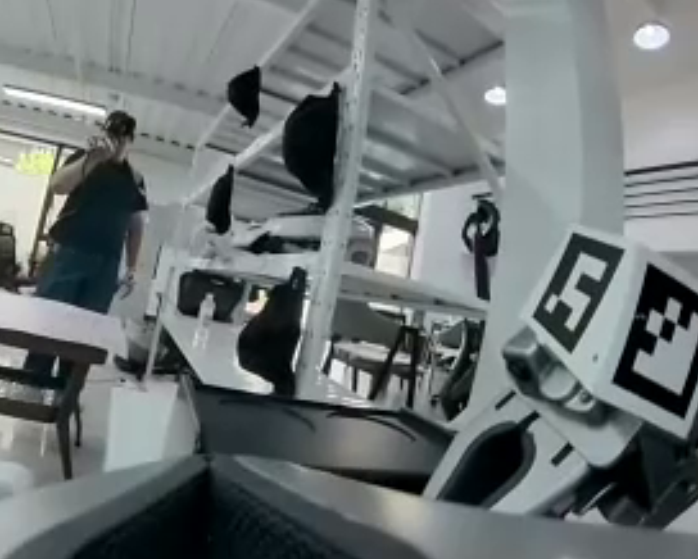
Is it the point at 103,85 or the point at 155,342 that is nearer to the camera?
the point at 155,342

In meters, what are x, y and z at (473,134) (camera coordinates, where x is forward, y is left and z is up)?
(1.014, -0.336, 0.367)

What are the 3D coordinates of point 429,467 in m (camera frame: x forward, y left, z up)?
(0.294, -0.067, -0.142)

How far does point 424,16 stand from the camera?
1.152 meters

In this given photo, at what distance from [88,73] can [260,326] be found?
390.1 cm

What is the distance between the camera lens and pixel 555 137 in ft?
2.962

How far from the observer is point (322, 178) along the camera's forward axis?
803 mm

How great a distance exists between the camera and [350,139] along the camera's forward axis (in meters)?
0.785

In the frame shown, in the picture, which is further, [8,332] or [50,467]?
[50,467]

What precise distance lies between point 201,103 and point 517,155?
3.691 metres

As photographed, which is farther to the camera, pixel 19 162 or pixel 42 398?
pixel 19 162

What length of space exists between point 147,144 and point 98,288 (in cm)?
347.6

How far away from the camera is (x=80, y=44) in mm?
2635

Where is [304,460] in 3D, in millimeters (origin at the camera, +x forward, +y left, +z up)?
(243, 24, -118)

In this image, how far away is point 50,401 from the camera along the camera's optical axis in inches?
46.50

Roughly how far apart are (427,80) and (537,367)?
156.5 centimetres

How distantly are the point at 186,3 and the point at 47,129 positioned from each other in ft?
8.245

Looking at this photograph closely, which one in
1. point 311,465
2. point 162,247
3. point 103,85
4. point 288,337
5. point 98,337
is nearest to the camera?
point 311,465

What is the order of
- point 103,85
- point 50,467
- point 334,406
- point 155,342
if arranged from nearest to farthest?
point 334,406, point 50,467, point 155,342, point 103,85

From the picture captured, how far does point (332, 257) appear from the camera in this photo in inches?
30.40

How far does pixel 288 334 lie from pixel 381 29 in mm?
1094

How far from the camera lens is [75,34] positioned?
2488 mm

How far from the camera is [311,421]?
0.332 m
